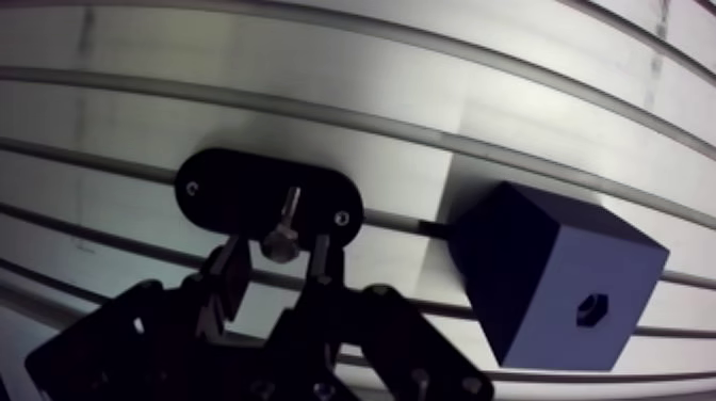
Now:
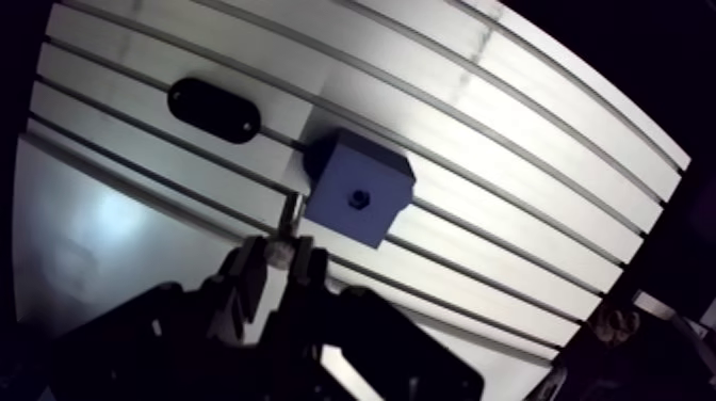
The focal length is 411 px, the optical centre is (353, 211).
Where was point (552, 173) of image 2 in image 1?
out of view
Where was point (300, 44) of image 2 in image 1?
[405, 45]
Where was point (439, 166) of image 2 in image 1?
[642, 207]
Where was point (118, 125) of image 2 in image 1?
[106, 254]
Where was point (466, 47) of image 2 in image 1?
[649, 14]
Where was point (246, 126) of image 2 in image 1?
[339, 217]
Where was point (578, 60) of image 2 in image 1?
out of view
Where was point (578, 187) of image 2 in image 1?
out of view
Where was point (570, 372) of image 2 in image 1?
hidden
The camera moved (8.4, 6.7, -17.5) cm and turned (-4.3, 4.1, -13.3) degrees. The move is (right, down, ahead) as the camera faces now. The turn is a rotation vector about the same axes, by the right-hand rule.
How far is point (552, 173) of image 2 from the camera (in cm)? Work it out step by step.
Same point in image 1: out of view, so can't triangulate
Depth by eye ~ 42.1 cm
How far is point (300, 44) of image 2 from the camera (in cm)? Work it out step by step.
Same point in image 1: (405, 45)
Lens distortion: too large to triangulate
Depth by eye ~ 36.6 cm
